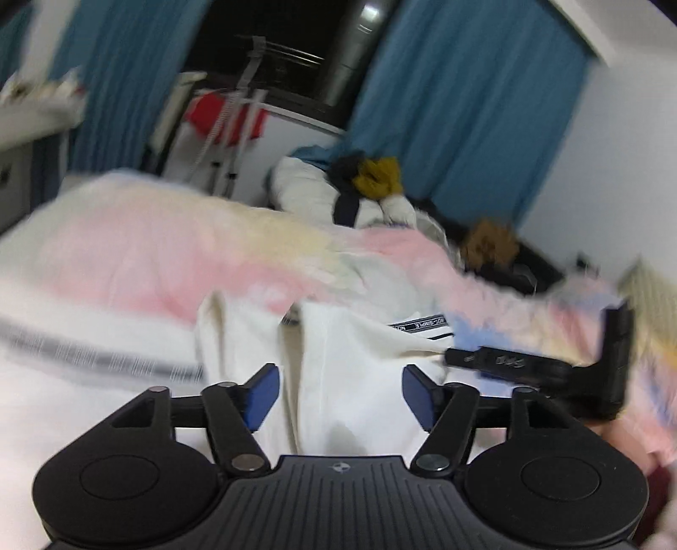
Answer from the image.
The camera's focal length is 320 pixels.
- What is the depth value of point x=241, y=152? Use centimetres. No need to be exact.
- Estimated at 132 cm.
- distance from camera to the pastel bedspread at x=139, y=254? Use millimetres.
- The pastel bedspread at x=139, y=254 sits about 382 mm away.
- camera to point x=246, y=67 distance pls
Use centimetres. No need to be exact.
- About 112 cm from the camera.
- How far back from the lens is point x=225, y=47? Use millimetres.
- Looks like 1320 mm.
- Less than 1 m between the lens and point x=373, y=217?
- No
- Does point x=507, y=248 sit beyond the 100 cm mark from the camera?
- Yes
